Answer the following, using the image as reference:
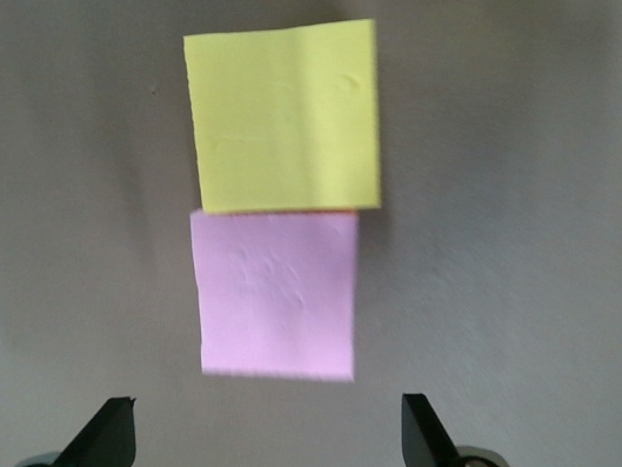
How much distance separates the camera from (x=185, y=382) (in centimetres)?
24.7

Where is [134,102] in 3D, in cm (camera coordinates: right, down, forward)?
(-8.4, -6.2, 21.4)

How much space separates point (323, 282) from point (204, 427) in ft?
0.46

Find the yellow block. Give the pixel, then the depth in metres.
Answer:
[281,115], 0.152 metres

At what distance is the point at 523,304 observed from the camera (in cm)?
22.1

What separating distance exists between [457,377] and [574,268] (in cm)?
7.7

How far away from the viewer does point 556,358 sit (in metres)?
0.23

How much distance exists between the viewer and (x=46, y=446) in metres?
0.26

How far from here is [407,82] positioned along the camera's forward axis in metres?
0.20

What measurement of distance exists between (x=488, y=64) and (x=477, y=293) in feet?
0.34

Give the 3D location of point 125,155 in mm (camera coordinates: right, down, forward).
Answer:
(-91, -38, 220)

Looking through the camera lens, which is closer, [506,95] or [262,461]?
[506,95]

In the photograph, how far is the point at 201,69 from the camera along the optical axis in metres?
0.15

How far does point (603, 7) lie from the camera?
190 millimetres

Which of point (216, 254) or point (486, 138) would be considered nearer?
point (216, 254)

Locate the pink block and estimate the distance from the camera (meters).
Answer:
(278, 294), 0.170 meters

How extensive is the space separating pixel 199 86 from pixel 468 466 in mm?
135

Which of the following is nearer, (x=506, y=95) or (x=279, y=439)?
(x=506, y=95)

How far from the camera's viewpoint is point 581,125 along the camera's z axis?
0.657ft
